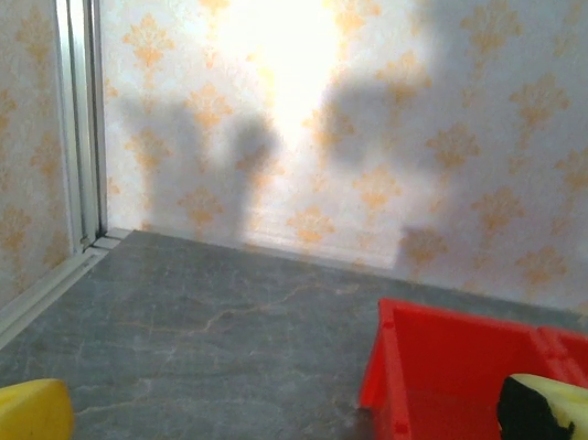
The containers at (448, 415) right of the gripper? (yes/no)
Answer:
yes
Forward gap along the tool axis between gripper tips and the containers at (448, 415)? Measure in inches. Digits only.
Answer:
6.8
